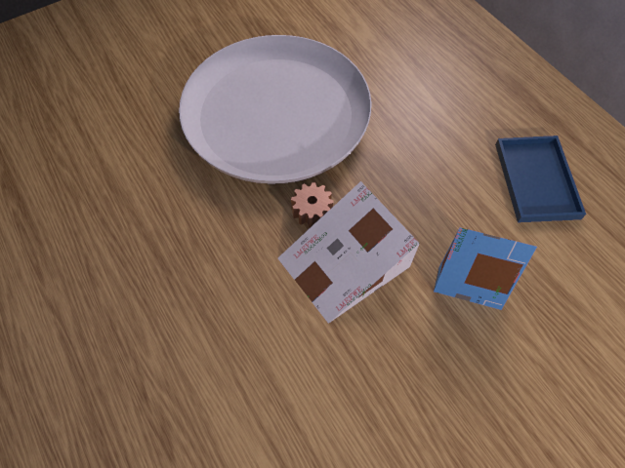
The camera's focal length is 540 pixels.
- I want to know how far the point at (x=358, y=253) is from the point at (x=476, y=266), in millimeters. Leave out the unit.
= 124
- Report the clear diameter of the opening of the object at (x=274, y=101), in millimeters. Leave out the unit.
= 252
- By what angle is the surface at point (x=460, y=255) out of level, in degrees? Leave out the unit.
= 73
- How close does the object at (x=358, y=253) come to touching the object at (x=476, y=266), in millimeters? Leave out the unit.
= 32
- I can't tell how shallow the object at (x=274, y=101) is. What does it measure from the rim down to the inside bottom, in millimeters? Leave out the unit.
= 23
